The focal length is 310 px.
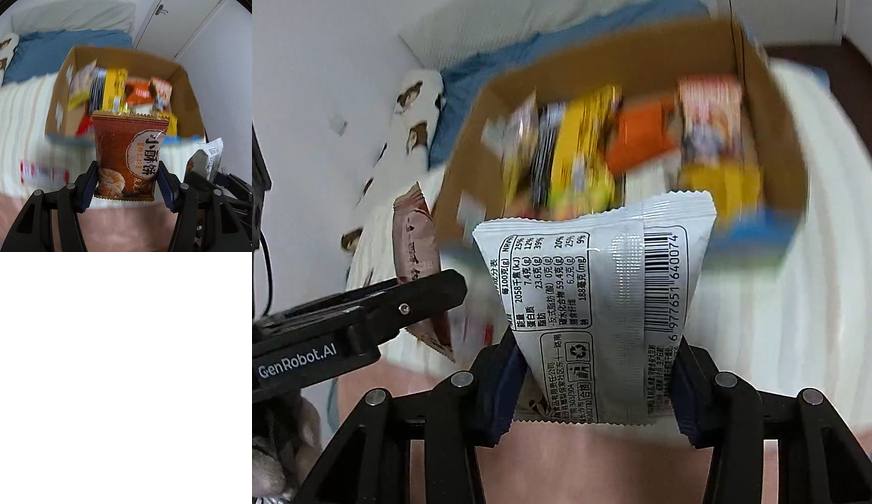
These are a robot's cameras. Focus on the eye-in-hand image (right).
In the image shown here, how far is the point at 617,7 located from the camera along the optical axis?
1260mm

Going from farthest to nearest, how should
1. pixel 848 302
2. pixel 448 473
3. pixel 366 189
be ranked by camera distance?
pixel 366 189, pixel 848 302, pixel 448 473

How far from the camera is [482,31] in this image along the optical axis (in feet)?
4.59

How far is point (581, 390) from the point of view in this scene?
0.10 meters

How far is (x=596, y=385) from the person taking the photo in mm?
103

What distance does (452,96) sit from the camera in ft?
4.79

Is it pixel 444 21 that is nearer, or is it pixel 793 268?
pixel 793 268

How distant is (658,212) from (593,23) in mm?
1626

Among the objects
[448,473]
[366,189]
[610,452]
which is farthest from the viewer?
[366,189]

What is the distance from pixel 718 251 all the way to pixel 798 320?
0.332 ft

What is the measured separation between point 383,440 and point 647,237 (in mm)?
96

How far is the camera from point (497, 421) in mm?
77

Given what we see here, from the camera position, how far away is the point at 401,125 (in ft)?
4.34

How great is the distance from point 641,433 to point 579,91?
1.343 feet

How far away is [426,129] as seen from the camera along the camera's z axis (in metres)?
1.27

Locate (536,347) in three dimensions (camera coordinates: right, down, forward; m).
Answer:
(-0.009, 0.033, 0.100)

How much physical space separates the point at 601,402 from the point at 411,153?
1.41 meters

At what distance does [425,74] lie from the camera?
1.46 metres

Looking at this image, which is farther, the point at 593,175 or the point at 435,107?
the point at 435,107

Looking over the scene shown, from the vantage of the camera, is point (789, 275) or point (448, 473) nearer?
point (448, 473)

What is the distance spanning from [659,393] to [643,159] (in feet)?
0.85

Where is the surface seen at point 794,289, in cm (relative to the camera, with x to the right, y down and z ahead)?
(19.7, 3.5, 20.5)

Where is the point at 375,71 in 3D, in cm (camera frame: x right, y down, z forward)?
(-111.8, -101.5, 130.3)
